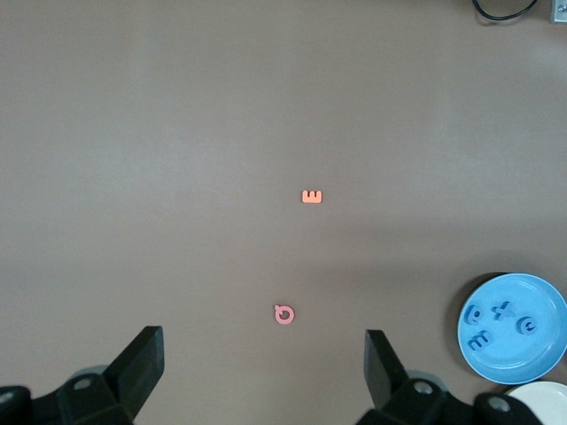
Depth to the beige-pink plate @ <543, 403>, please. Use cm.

62.3 cm.

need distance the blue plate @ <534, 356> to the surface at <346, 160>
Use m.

0.492 m.

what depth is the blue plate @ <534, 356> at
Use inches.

24.3 in.

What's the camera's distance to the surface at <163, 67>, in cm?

57.9 cm.

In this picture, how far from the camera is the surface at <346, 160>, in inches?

23.4 in.

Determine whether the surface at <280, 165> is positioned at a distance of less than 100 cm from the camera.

Yes.

